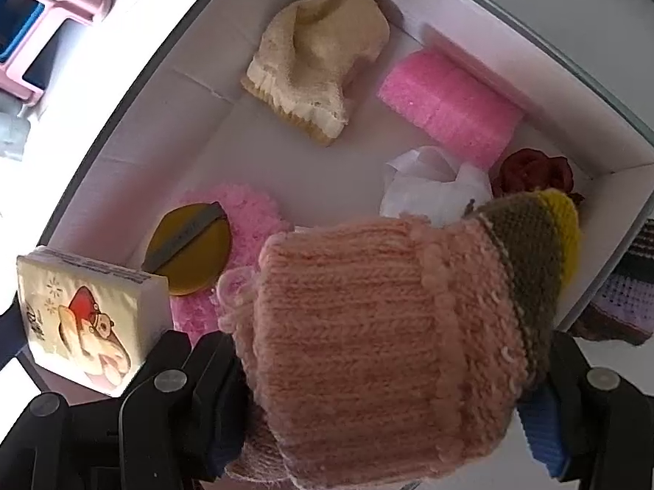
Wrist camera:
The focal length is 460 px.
Of two statements, 'the box at (185, 129) is left of the centre' and 'the box at (185, 129) is right of the centre', which is false, the second or the first?
a) the second
b) the first
a) the second
To drag the pink sponge at (426, 88) away from the centre of the photo, which way should it be pulled, right or left?
a) left
b) right
b) right
